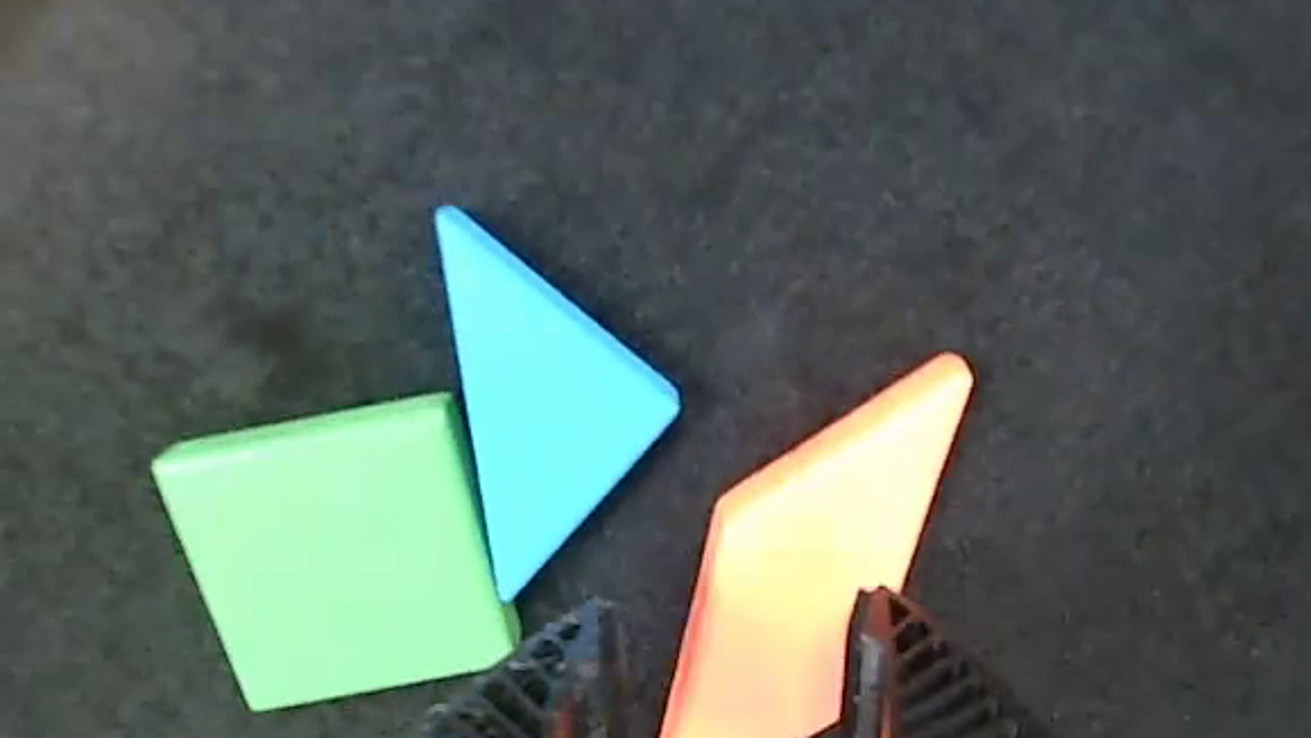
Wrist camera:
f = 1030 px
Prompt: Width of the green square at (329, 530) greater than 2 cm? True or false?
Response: true

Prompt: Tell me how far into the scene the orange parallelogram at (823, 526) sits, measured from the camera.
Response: The orange parallelogram at (823, 526) sits about 13.2 cm away.

